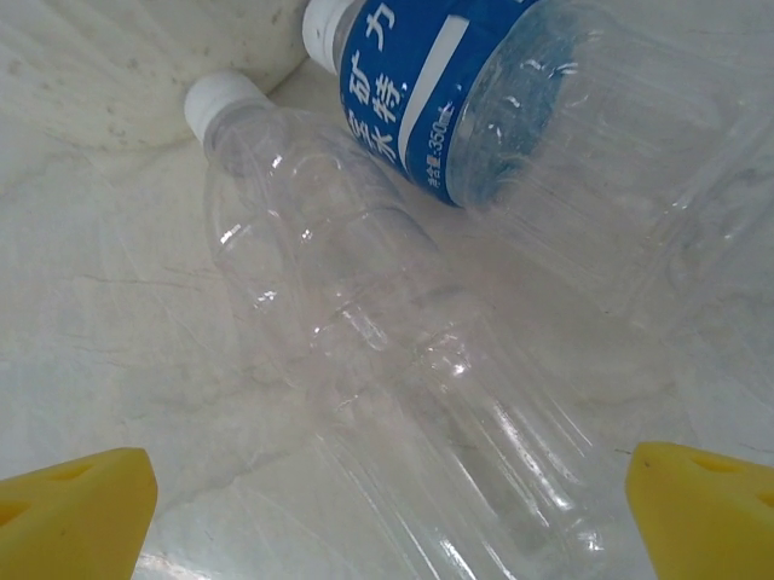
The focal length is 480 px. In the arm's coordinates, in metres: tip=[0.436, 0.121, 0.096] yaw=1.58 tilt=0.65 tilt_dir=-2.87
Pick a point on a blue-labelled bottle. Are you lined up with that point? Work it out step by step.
Blue-labelled bottle: pixel (460, 73)
Spot straight below the gripper: (431, 425)
Error right in the picture ≈ 0.017 m
Error up in the picture ≈ 0.093 m
Picture right, in the arm's axes = (cos(yaw), sin(yaw)) = (cos(1.58), sin(1.58)) = (-0.009, 1.000)
Picture up, in the arm's axes = (-sin(yaw), cos(yaw)) = (-1.000, -0.009)
Move = error right × picture right + error up × picture up = 0.017 × (-0.009, 1.000) + 0.093 × (-1.000, -0.009) = (-0.093, 0.016) m
New position = tip + move = (0.436, 0.121) + (-0.093, 0.016) = (0.343, 0.137) m
Distance to move = √((-0.093)² + 0.016²) = 0.094 m
Lined up (within 0.02 m)? 0.094 ≥ 0.02, so no
